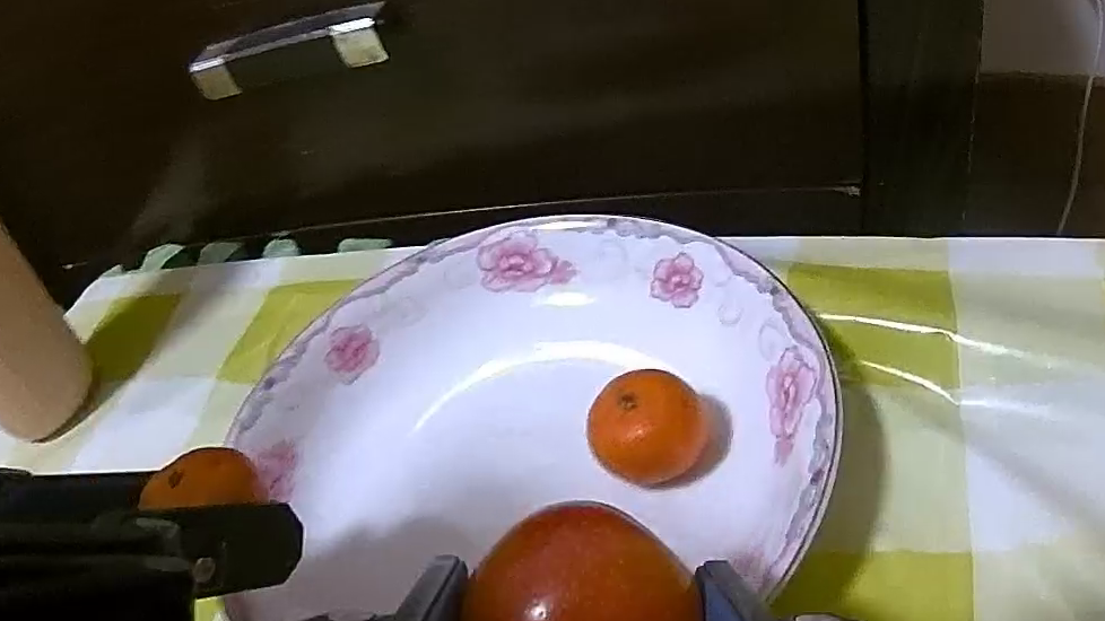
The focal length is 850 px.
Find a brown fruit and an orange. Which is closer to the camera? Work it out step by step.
Brown fruit: pixel (577, 611), depth: about 12.2 cm
Orange: pixel (646, 421), depth: about 22.5 cm
Depths: 12.2 < 22.5
Closer: brown fruit
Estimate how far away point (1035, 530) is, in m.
0.202
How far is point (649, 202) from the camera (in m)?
0.364
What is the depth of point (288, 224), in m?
0.404
